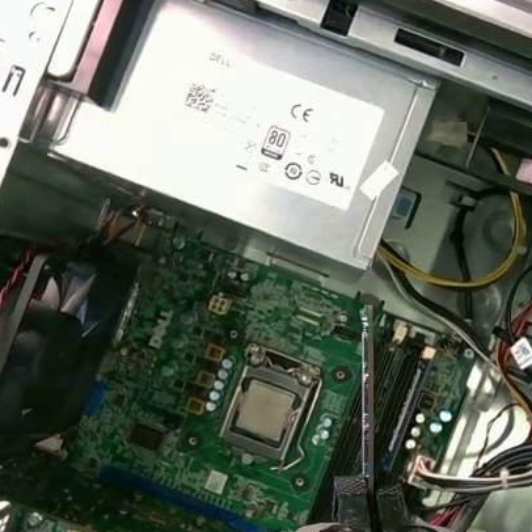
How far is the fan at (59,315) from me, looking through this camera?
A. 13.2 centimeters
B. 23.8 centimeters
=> B. 23.8 centimeters
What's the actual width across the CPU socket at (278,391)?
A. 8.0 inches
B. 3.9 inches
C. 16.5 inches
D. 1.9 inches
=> D. 1.9 inches
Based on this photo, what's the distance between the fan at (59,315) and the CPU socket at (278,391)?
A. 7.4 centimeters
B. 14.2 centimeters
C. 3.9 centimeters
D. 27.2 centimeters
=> B. 14.2 centimeters
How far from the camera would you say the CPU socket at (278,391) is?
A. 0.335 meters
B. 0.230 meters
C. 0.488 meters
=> A. 0.335 meters
